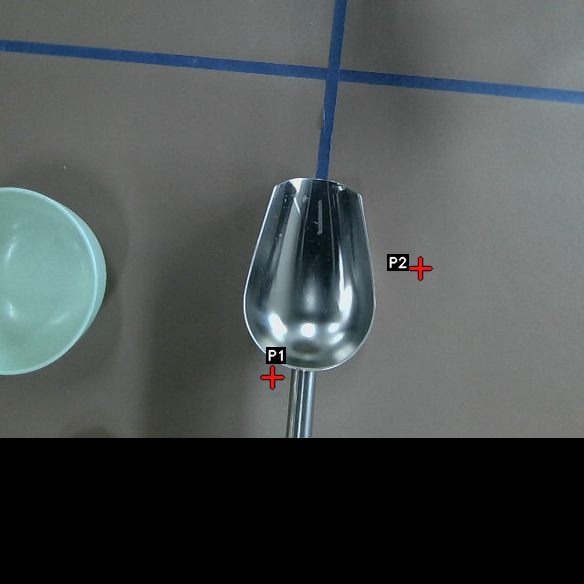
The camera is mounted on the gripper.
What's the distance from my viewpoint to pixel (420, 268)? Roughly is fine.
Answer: The depth is 35 centimeters.
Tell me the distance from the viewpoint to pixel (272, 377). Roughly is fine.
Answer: Close to 35 centimeters.
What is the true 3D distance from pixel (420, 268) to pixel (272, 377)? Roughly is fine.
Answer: It's about 15 centimeters.
